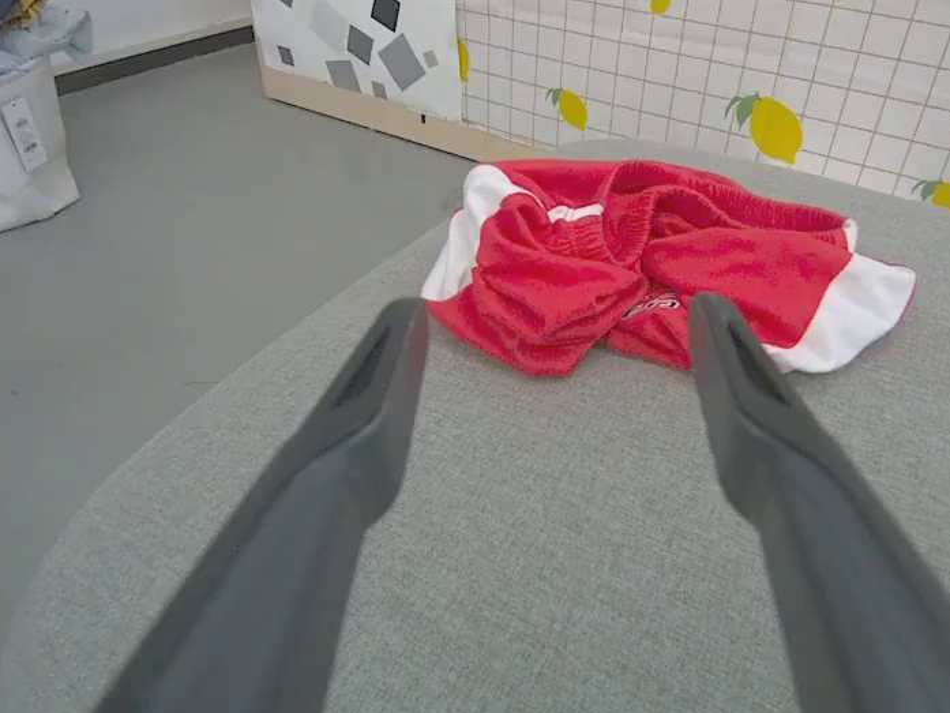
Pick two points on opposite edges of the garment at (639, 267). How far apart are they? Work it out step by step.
Actual size: about 22.2 cm
Edges: (432, 267), (902, 267)
Size in pixels = 902 - 432 = 470 px
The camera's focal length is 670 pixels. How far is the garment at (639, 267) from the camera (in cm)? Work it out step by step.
Distance = focal length * actual size / size in pixels = 670 * 22.2 / 470 = 31.6 cm
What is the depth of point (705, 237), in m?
0.32
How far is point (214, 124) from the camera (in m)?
1.43
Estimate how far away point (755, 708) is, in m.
0.19
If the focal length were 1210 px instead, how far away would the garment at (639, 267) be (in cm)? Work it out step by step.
Distance = focal length * actual size / size in pixels = 1210 * 22.2 / 470 = 57.2 cm
